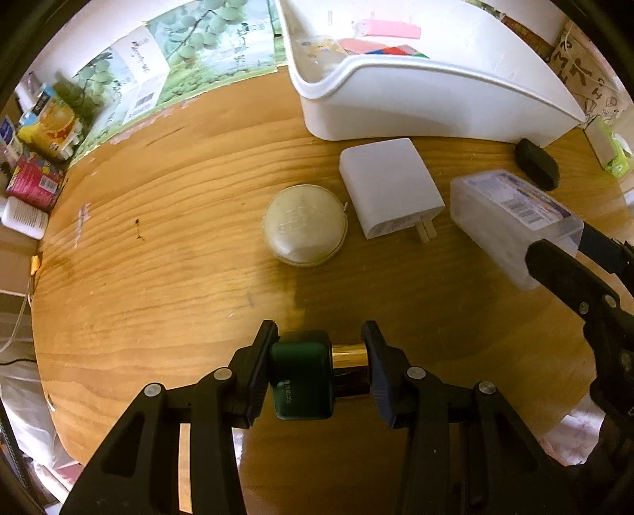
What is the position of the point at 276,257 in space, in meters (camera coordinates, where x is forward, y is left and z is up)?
(0.160, 0.027, 0.005)

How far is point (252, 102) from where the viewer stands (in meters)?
0.189

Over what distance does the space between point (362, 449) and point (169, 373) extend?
15.2cm

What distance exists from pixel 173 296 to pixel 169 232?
0.051m

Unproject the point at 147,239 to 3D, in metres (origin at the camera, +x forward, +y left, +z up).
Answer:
(0.166, 0.141, 0.022)

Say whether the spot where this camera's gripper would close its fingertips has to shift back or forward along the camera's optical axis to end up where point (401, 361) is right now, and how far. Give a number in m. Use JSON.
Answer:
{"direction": "back", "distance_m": 0.046}

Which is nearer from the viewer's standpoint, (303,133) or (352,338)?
(352,338)

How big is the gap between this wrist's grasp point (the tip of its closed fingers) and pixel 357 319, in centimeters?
3.2

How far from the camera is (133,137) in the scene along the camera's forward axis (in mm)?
192

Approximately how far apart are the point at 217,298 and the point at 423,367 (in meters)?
0.148

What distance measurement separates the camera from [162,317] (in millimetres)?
154

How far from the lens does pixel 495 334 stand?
14.4 centimetres

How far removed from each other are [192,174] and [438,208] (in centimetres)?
18.9

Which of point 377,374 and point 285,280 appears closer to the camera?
point 377,374

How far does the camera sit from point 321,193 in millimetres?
150

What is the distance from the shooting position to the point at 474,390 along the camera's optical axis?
0.205 ft

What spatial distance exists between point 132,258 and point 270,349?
0.523 feet

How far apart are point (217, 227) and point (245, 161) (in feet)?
0.190

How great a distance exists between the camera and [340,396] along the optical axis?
0.094 metres

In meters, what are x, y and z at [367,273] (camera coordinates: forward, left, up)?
(0.156, -0.033, -0.006)

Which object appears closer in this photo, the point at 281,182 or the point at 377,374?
the point at 377,374

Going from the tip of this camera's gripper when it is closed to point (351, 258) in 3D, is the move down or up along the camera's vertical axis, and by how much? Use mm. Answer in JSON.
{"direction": "up", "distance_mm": 39}

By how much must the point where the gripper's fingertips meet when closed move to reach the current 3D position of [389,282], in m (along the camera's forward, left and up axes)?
(0.024, -0.047, 0.023)

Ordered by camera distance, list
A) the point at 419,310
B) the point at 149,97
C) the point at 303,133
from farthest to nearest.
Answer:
the point at 149,97 → the point at 303,133 → the point at 419,310

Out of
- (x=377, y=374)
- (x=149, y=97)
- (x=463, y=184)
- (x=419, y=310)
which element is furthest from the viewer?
(x=149, y=97)

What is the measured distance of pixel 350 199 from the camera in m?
0.166

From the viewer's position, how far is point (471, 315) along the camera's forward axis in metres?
0.148
